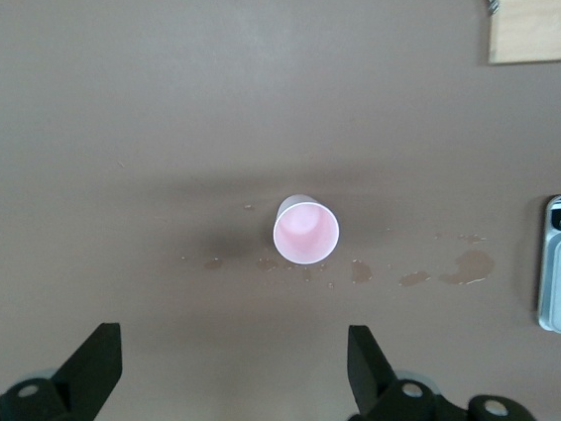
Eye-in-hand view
What's the spacing between the jaw tips and the pink cup? Reply in plain English.
The gap is 37.0 cm.
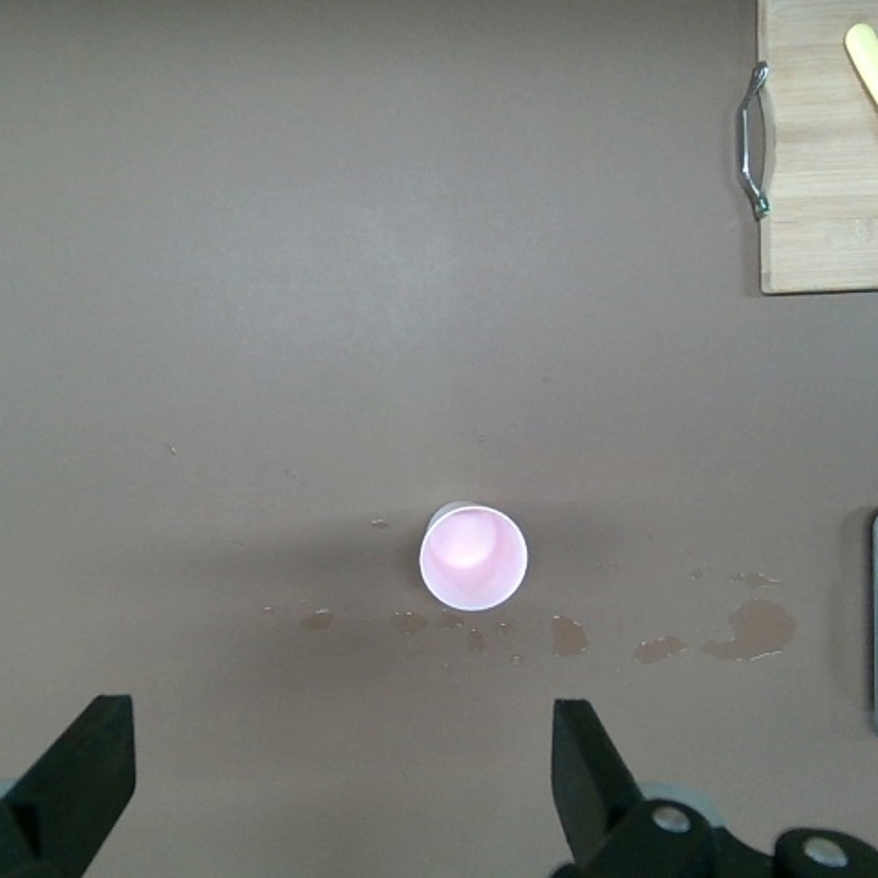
What's the spacing between the jaw tips and the pink cup? Reply in plain English.
The gap is 42.4 cm.
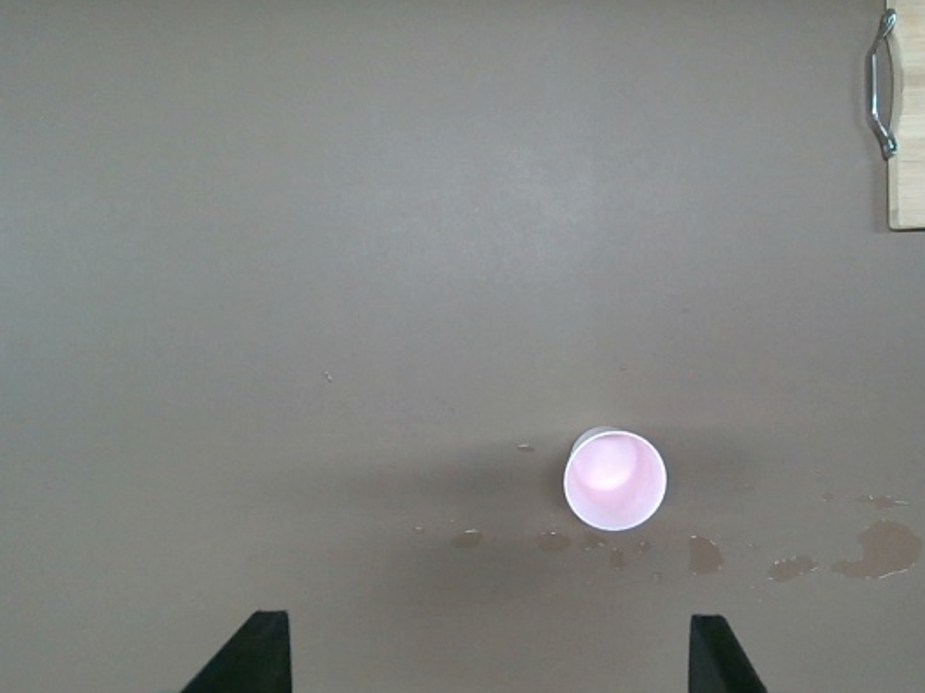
What's the spacing between the jaw tips and the pink cup? Reply in plain English.
The gap is 42.6 cm.
